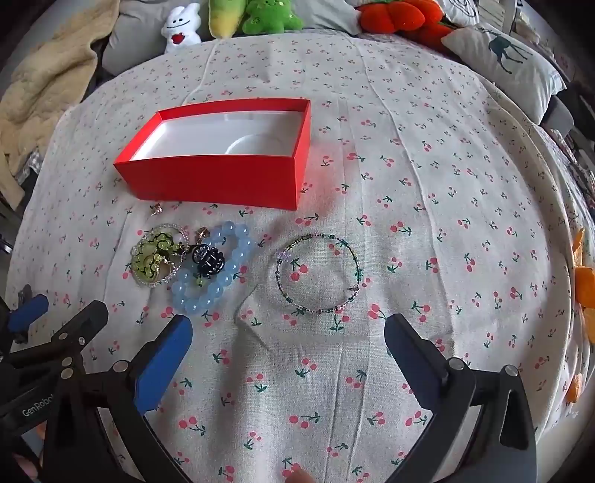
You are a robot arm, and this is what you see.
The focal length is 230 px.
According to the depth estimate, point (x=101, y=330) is 14.2 cm from the camera.
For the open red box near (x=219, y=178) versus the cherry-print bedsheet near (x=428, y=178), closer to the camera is the open red box.
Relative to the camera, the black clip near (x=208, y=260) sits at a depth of 16.1 cm.
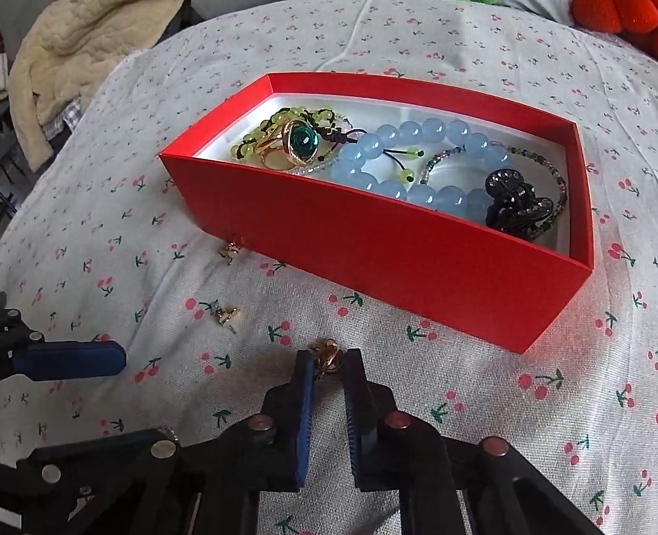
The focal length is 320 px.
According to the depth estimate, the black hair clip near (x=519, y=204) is 8.9 cm from the camera.
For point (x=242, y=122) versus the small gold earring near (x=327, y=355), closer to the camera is the small gold earring near (x=327, y=355).
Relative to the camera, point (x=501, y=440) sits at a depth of 6.3 cm.
